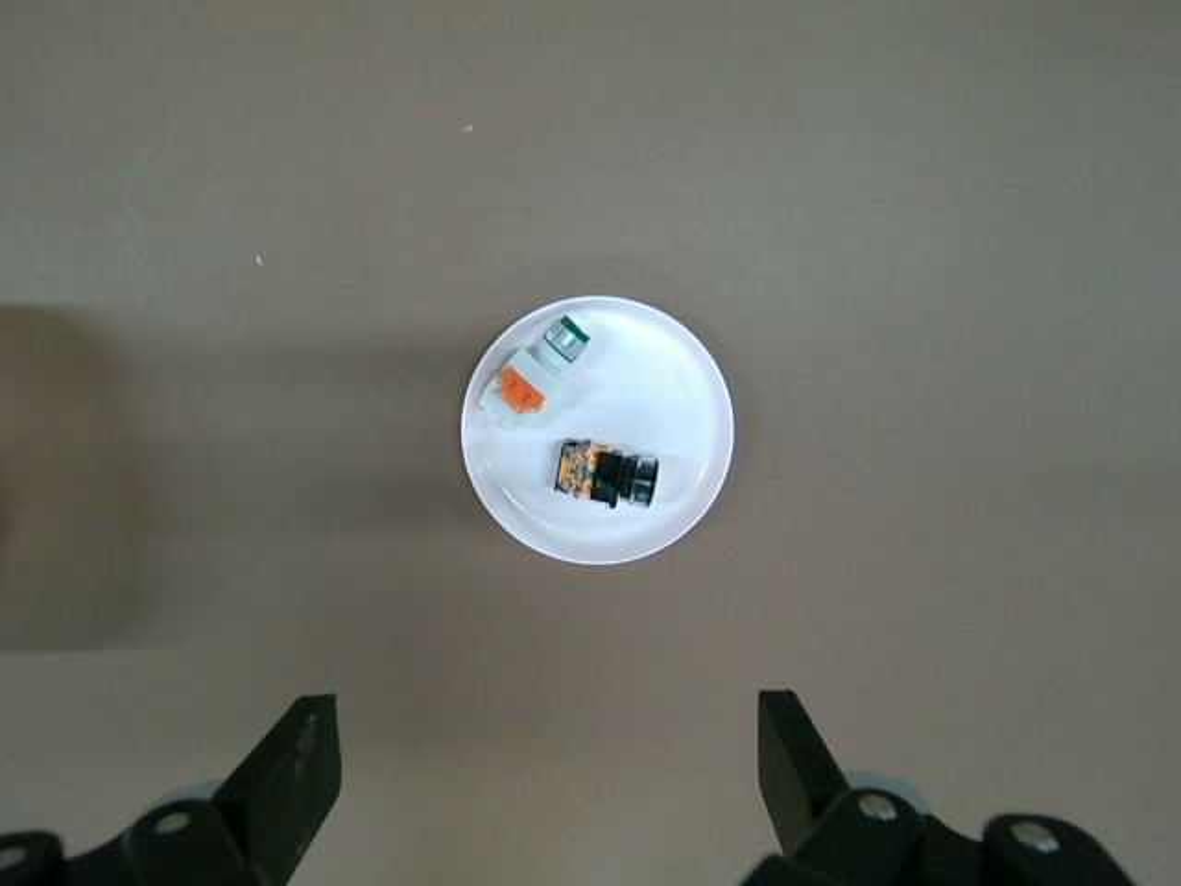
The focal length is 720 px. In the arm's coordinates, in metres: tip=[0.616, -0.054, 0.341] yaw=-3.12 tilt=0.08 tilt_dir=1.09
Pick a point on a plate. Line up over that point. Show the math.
Plate: pixel (646, 392)
Going straight down, the gripper lands at: (591, 446)
Error right in the picture: about 0.037 m
Error up in the picture: about 0.035 m
Picture right, in the arm's axes = (cos(yaw), sin(yaw)) = (cos(-3.12), sin(-3.12)) = (-1.000, -0.022)
Picture up, in the arm's axes = (-sin(yaw), cos(yaw)) = (0.022, -1.000)
Move = error right * picture right + error up * picture up = 0.037 * (-1.000, -0.022) + 0.035 * (0.022, -1.000) = (-0.036, -0.036) m
Goal = tip + move = (0.616, -0.054) + (-0.036, -0.036) = (0.580, -0.090) m
Distance to move = sqrt((-0.036)^2 + (-0.036)^2) = 0.051 m
Lined up before moving (within 0.02 m)? 0.051 >= 0.02, so no
